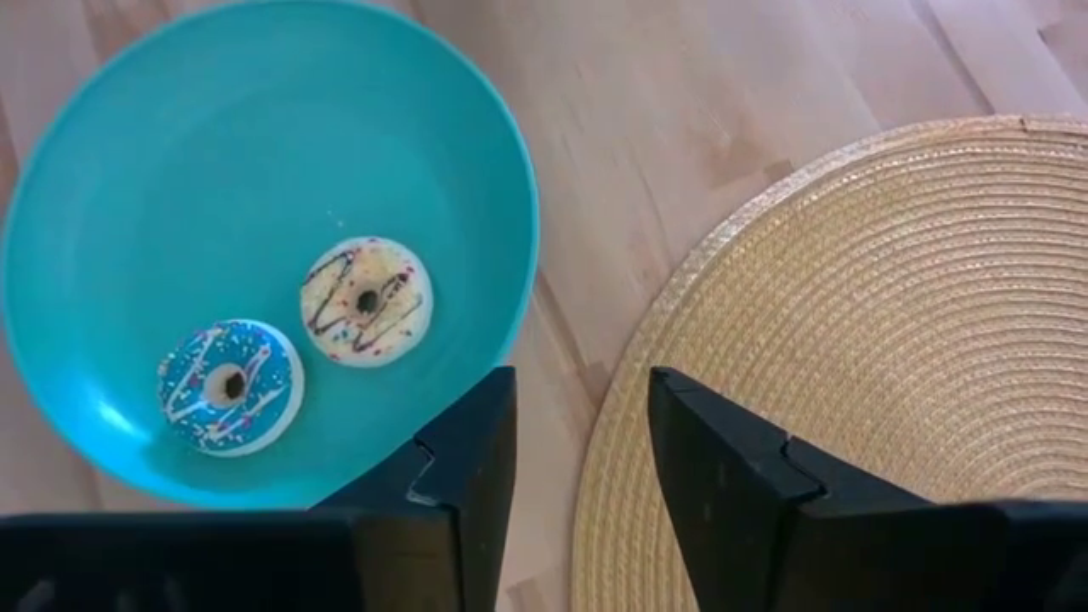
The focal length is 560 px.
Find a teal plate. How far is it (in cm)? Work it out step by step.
Location: (510, 187)
Edges: (52, 420), (479, 70)
Size in the image = √((479 - 52)² + (420 - 70)²) = 552 px
Actual size ≈ 19.5 cm
Distance from the camera = focal length × actual size / size in the image = 560 × 19.5 / 552 = 19.8 cm
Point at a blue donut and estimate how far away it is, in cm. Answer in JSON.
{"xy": [230, 386], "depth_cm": 20.2}
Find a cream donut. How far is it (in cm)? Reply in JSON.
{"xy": [366, 301], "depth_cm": 20.0}
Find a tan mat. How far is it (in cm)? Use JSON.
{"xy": [886, 340], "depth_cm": 21.6}
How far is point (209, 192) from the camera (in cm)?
22.6
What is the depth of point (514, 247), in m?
0.206
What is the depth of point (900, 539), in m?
0.044
